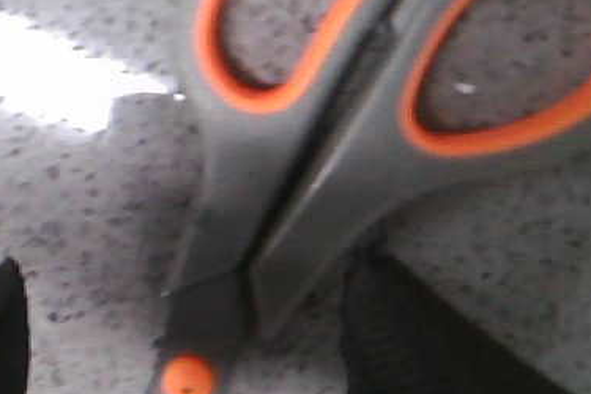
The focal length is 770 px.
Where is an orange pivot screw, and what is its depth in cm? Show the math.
Location: (186, 380)
Edge pixels: (159, 380), (216, 380)
Apparent size = 216 − 159 = 57 px
Physical size ≈ 1.1 cm
Distance from the camera = focal length × physical size ÷ apparent size = 770 × 1.1 ÷ 57 = 14.9 cm
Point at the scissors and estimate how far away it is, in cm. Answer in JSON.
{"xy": [312, 89], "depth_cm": 13.6}
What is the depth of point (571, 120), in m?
0.134
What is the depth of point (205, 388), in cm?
14.6
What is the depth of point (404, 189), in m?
0.138
